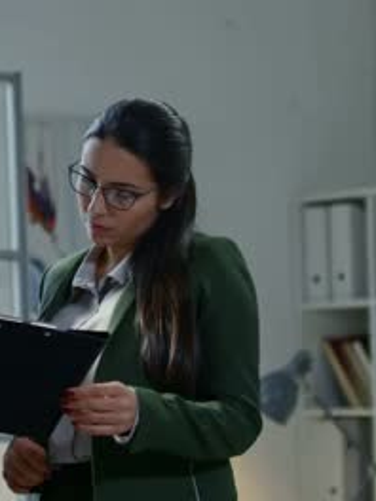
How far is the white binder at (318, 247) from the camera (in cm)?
887.2
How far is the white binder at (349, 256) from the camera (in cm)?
878.2
